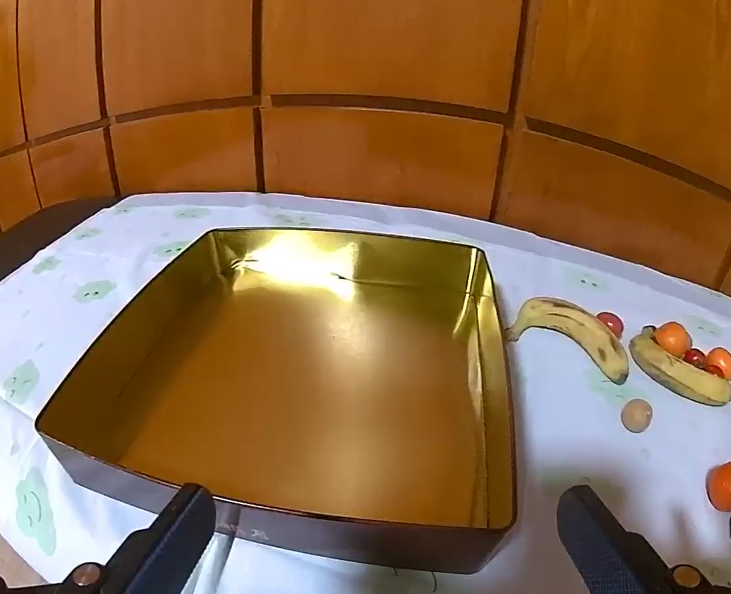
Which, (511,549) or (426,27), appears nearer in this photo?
(511,549)

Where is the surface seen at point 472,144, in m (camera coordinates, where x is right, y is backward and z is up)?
(0.145, -0.531, 0.217)

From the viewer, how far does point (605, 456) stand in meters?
0.24

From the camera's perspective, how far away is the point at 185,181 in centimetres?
70.0

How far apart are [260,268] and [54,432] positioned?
0.868 ft

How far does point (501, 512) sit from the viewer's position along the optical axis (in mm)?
167

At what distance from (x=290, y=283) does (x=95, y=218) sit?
490 millimetres

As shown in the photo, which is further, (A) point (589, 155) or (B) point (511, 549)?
(A) point (589, 155)

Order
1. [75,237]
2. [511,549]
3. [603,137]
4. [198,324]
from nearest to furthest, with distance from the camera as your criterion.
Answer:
[511,549], [198,324], [603,137], [75,237]

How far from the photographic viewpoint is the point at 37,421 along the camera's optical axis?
181 millimetres

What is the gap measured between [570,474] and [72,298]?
533 mm

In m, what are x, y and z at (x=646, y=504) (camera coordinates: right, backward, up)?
(0.193, -0.203, -0.133)

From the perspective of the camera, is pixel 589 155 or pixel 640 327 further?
pixel 589 155

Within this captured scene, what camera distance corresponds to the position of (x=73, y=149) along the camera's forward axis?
72.8cm

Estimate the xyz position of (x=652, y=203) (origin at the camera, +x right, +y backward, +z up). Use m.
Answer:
(0.405, -0.474, 0.154)

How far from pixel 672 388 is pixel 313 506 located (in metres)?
0.33

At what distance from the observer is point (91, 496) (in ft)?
0.64

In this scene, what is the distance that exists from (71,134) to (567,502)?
1056 millimetres

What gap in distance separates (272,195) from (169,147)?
0.840ft

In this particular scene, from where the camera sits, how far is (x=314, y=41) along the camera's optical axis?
51.2 cm

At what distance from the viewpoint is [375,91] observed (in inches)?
20.89

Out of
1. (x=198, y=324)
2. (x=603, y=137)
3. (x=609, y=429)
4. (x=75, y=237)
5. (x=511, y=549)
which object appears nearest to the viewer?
(x=511, y=549)

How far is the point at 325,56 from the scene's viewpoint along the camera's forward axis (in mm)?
520
